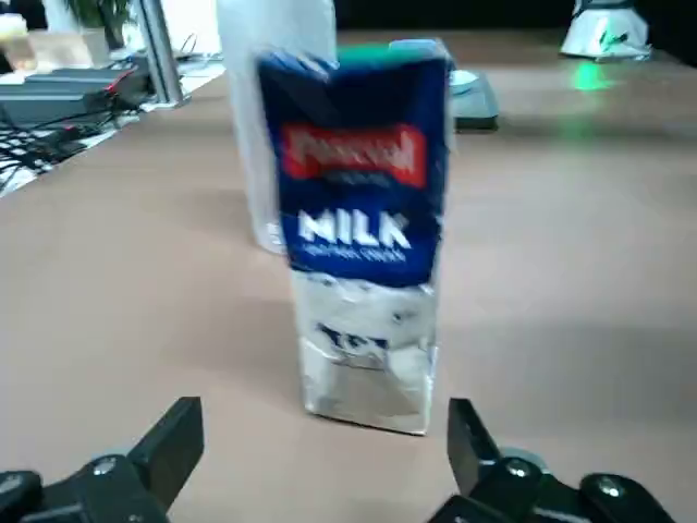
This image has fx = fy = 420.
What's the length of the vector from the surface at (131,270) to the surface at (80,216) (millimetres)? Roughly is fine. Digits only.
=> 157
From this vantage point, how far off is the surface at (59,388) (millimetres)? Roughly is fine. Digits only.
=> 283
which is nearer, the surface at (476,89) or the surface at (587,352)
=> surface at (587,352)
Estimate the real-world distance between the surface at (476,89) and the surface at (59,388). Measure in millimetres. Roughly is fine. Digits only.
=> 814
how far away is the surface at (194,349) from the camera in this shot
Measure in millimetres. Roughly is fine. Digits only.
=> 309
